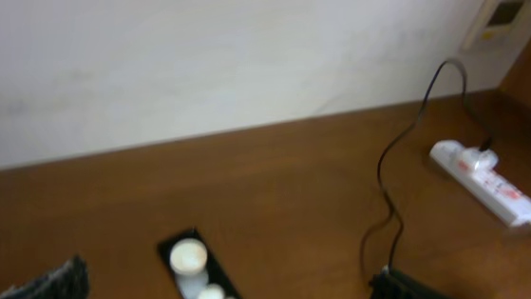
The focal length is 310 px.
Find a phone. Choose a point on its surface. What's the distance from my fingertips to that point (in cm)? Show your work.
Where the fingertips would meet: pixel (233, 281), depth: about 9.5 cm
Phone: pixel (200, 295), depth: about 43.1 cm
Ahead = object depth - fingertip depth = 43.1 - 9.5 = 33.6 cm
Right of the fingertips: about -4.8 cm
Down from the fingertips: about 13.9 cm
Straight-line distance = sqrt(ahead^2 + right^2 + down^2) = sqrt(33.6^2 + (-4.8)^2 + 13.9^2) = 36.7 cm
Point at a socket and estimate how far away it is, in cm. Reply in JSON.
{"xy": [492, 181], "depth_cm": 58.3}
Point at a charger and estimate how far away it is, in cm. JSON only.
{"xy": [390, 204], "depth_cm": 56.7}
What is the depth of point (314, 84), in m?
0.695
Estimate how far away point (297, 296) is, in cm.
43.7
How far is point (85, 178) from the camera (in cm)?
58.8
